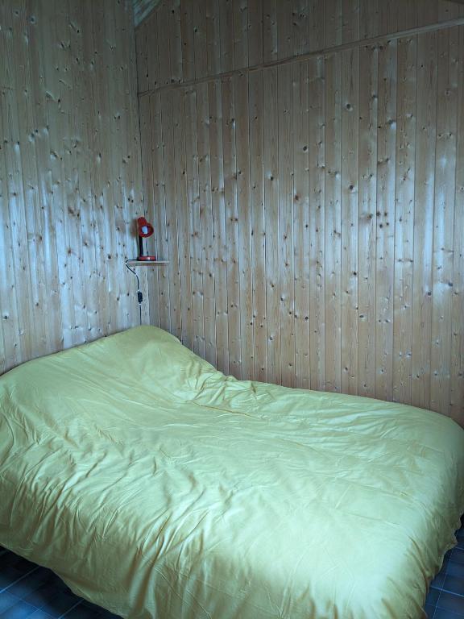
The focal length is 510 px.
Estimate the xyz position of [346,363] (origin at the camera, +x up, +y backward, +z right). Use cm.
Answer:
(-32, -305, 68)

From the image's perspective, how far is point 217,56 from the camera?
3.26 m

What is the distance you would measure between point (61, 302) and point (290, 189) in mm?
1537

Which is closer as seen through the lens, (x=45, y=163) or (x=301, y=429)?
(x=301, y=429)

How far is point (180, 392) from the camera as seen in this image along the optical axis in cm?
300

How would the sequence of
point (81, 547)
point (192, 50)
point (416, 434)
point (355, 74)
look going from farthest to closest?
point (192, 50) → point (355, 74) → point (416, 434) → point (81, 547)

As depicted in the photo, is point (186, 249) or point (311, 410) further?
point (186, 249)

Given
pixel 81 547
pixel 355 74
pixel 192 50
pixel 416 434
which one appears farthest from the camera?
pixel 192 50

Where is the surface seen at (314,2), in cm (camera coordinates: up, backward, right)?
(174, -290, 47)

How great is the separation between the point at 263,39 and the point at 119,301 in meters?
1.88

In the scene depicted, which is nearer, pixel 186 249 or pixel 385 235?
pixel 385 235

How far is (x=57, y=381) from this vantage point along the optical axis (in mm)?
2635

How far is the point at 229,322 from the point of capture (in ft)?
11.3

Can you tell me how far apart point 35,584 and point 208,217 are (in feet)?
7.46

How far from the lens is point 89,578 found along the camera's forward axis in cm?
182

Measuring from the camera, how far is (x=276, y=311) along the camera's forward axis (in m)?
3.24

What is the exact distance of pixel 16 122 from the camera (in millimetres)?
2785

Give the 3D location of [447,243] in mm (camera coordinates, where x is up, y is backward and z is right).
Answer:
(348, -2678, 1128)

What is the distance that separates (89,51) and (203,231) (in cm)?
132

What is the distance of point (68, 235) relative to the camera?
309 centimetres

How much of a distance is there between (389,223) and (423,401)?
1005 millimetres

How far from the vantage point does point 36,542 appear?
200cm

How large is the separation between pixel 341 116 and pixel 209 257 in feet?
3.94
